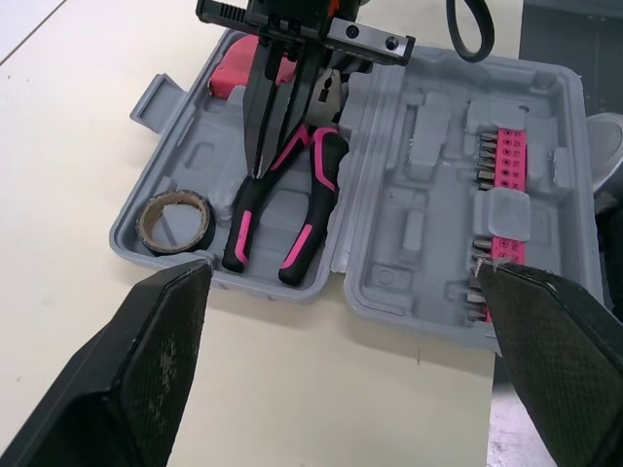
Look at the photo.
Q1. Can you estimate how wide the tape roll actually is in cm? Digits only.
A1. 4.3

